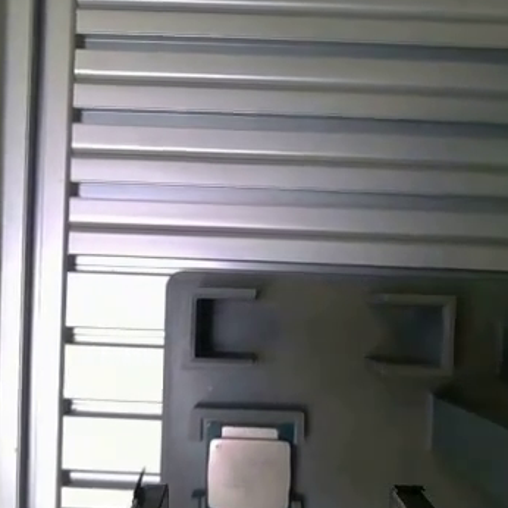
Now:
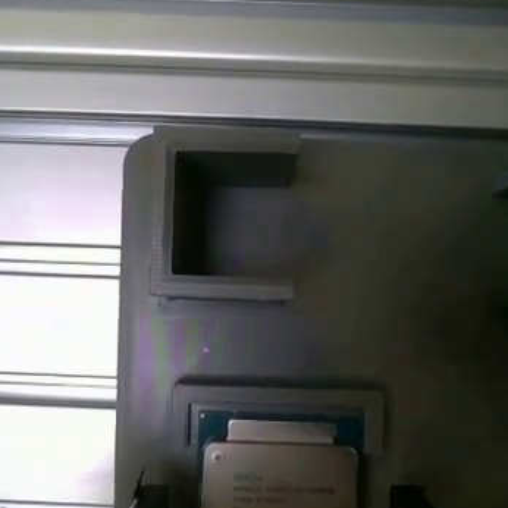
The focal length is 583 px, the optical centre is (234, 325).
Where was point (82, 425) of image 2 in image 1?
[143, 428]
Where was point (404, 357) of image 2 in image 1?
[318, 392]
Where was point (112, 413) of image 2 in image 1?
[160, 422]
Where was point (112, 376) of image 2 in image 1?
[160, 402]
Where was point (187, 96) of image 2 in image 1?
[200, 247]
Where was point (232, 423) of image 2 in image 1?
[224, 428]
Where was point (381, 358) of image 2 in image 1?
[305, 393]
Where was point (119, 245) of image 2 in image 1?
[163, 330]
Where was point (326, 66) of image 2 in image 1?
[277, 231]
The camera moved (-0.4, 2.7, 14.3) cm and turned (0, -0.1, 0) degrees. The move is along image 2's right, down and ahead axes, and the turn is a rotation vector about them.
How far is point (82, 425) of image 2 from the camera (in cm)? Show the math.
Same point in image 1: (143, 428)
Lens distortion: small
With the camera's turn undone = (143, 428) rotated by (0, 0.1, 0) degrees = (144, 428)
Shift in x = 144 - 82 = 62 px
Pixels from centre = 144 - 234 = -90 px
Depth = (focal length × move right - pixels from centre × move ahead) / shift = (583 × (-0.4) - (-90) × 14.3) / 62 = (-233.2 - (-1287)) / 62 = 1053.8 / 62 = 17.0 cm
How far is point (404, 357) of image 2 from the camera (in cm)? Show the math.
Same point in image 1: (318, 392)
Lens distortion: small
With the camera's turn undone = (318, 392) rotated by (0, 0.1, 0) degrees = (319, 392)
Shift in x = 319 - 404 = -85 px
Pixels from centre = 319 - 234 = 85 px
Depth = (focal length × move right - pixels from centre × move ahead) / shift = (583 × (-0.4) - 85 × 14.3) / (-85) = (-233.2 - 1215.5) / (-85) = -1448.7 / (-85) = 17.0 cm
